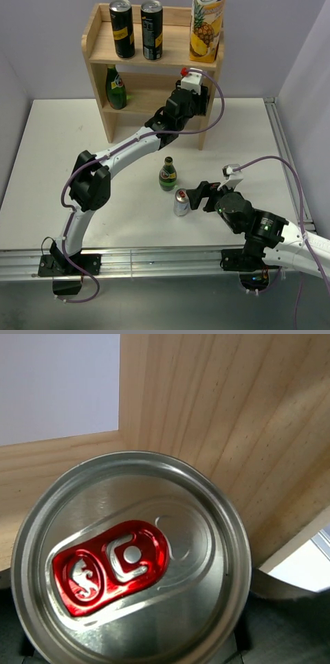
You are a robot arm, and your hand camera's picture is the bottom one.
Q: How far away does the silver-topped can @ (131, 564) sit from the point where this was shot?
[A] 7 cm
[B] 14 cm
[C] 4 cm
A: A
Q: what is distance of the spot at (199, 599) to the camera
[A] 7 cm
[B] 4 cm
A: A
Q: In terms of distance to the camera, which is greater: the spot at (11, 416) or the spot at (183, 571)?
[A] the spot at (183, 571)
[B] the spot at (11, 416)
A: B
